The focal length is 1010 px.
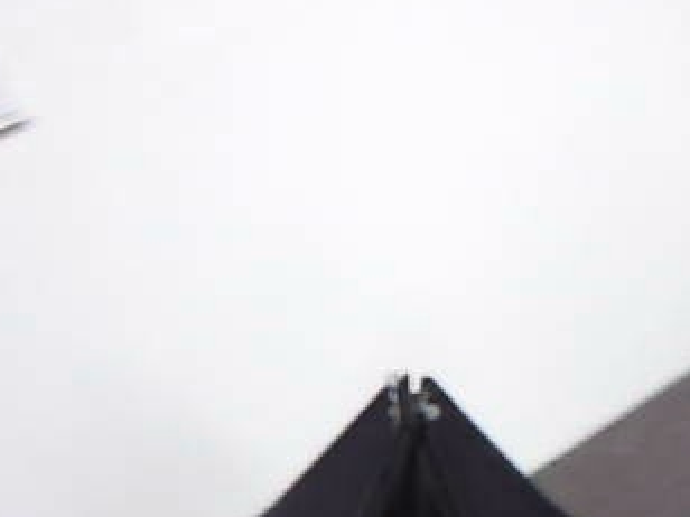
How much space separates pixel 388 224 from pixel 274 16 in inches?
7.38

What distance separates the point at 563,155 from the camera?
0.857 meters

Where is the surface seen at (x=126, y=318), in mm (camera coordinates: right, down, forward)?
(-158, 43, 754)

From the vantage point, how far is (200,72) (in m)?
0.732

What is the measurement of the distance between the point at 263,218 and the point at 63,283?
14.9 cm

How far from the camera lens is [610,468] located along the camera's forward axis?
0.898 m

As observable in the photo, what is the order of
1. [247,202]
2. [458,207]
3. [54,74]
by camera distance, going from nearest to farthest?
[54,74] < [247,202] < [458,207]

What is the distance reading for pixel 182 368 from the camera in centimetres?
77.9

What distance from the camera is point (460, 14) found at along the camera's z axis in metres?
0.794

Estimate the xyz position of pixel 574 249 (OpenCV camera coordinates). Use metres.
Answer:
(0.202, -0.008, 0.883)

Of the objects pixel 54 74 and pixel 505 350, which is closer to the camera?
pixel 54 74

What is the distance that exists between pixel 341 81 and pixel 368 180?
8.1 cm

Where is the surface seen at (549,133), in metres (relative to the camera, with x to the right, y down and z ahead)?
(0.173, -0.106, 0.847)

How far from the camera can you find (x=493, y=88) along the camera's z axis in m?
0.819

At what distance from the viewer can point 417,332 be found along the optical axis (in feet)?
2.774

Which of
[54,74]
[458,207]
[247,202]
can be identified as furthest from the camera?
[458,207]

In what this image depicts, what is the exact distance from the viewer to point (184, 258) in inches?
29.88

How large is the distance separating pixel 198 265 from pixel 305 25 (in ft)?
0.641

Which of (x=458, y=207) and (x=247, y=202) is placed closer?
(x=247, y=202)

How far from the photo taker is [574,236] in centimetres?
88.0

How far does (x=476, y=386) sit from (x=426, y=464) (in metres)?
0.780

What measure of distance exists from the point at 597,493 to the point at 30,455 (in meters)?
0.463

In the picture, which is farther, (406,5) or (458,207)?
(458,207)
